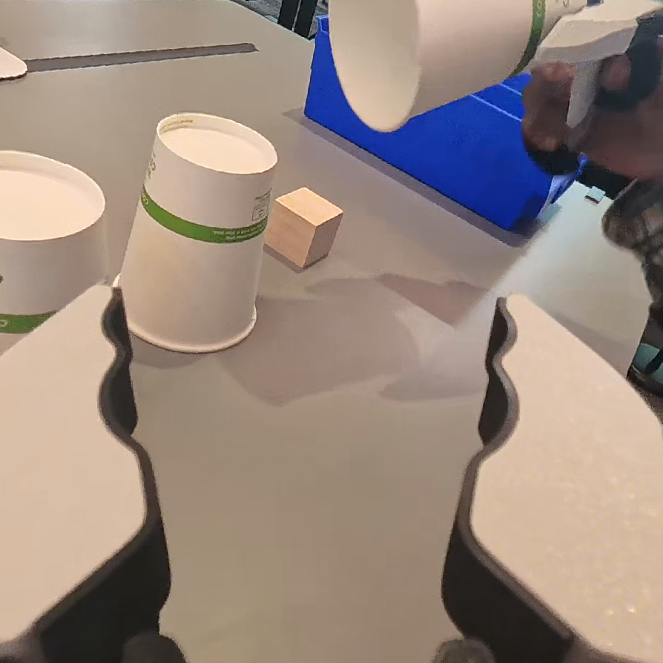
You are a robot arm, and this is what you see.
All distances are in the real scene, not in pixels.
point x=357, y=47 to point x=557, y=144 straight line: 16.2 cm
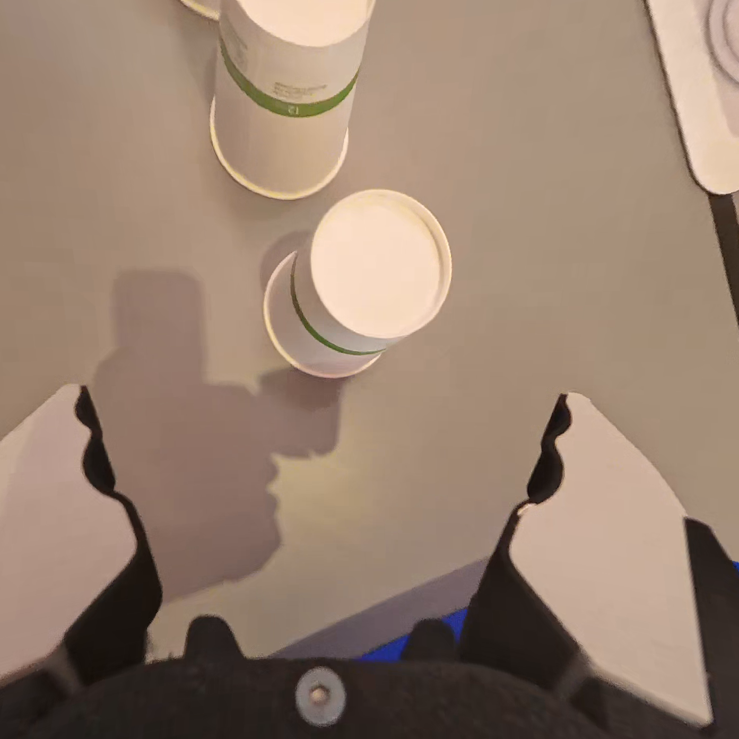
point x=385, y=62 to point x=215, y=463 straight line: 29.4 cm
